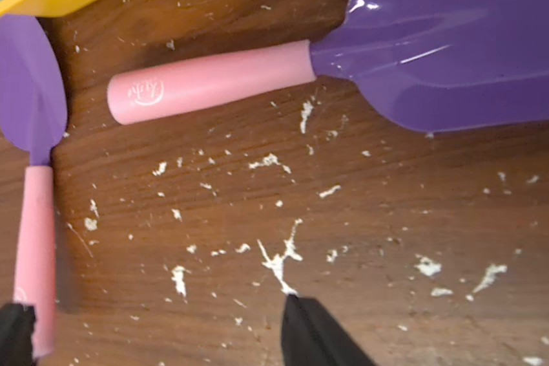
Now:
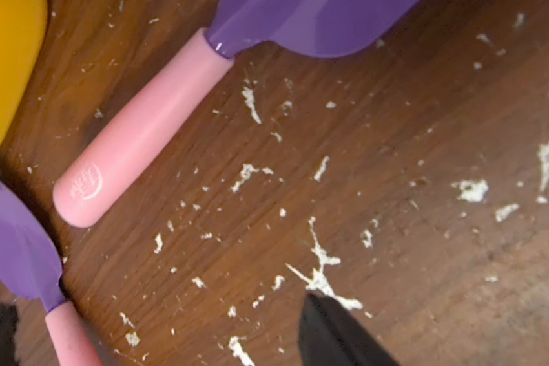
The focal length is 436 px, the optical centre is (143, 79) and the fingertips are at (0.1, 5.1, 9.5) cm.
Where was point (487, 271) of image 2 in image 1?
[403, 322]
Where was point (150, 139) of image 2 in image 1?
[214, 92]
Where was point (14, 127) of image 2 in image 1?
[86, 8]
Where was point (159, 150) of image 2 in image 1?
[214, 104]
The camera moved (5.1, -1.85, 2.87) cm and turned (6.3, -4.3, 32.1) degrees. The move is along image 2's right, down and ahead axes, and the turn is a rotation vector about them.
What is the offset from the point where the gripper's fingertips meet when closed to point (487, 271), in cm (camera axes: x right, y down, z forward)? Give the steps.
Match in image 1: (403, 322)
Lens distortion: small, but non-square pixels can throw off triangulation
Depth: about 13.0 cm
Right of the camera: about 10.3 cm
Down from the camera: about 5.4 cm
Offset = (right, down, depth) - fingertips = (10.3, 5.4, 13.0) - (0.1, 5.1, 9.5) = (10.2, 0.3, 3.5) cm
Between the fingers? no
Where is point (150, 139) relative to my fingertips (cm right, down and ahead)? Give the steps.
Match in image 1: (214, 92)
Lens distortion: small
Without the rotation = (214, 92) rotated by (-6.3, 4.3, -32.1) degrees = (256, 89)
Shift in x = 256 - 150 = 106 px
Pixels from centre = 256 - 143 = 113 px
Depth = (focal length * move right - pixels from centre * move ahead) / shift = (436 * 5.1 - 113 * 2.87) / 106 = (2223.6 - 324.31) / 106 = 1899.29 / 106 = 17.9 cm
Right of the camera: about 0.3 cm
Down from the camera: about 2.3 cm
Offset = (right, down, depth) - fingertips = (0.3, 2.3, 17.9) - (0.1, 5.1, 9.5) = (0.2, -2.8, 8.4) cm
Between the fingers? no
